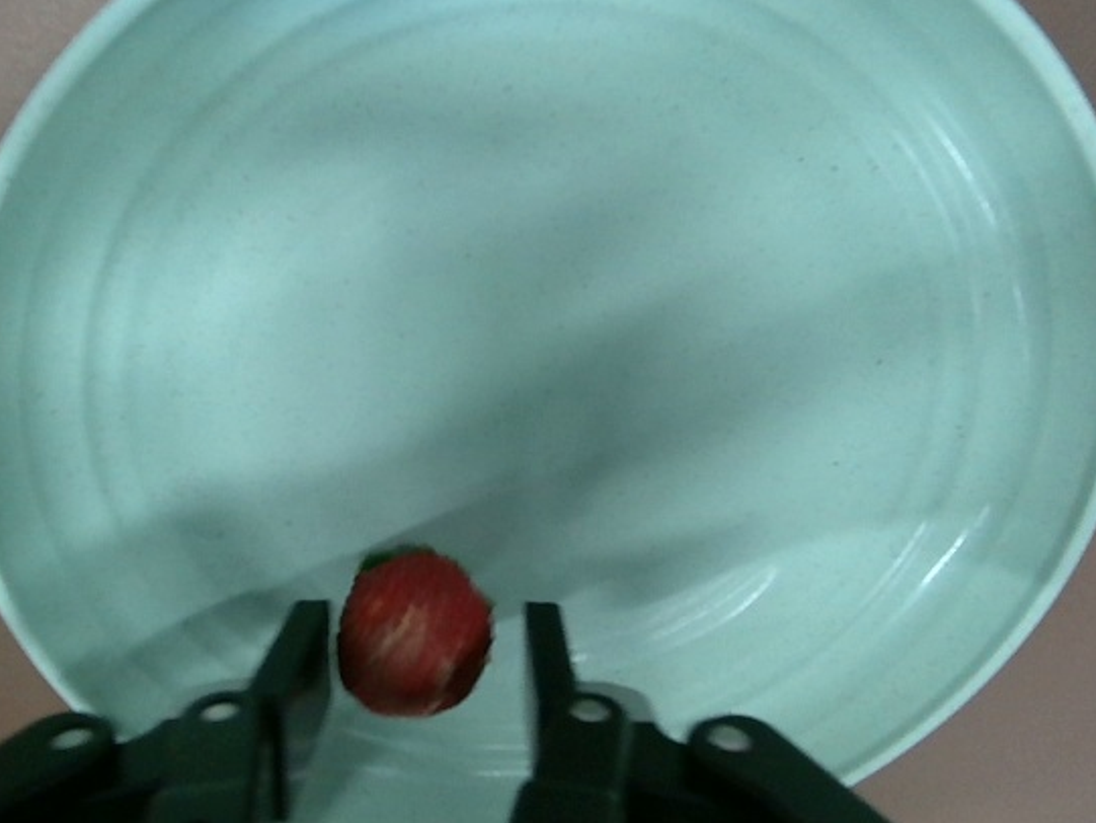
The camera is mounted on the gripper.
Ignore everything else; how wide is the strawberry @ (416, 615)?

approximately 2.8 centimeters

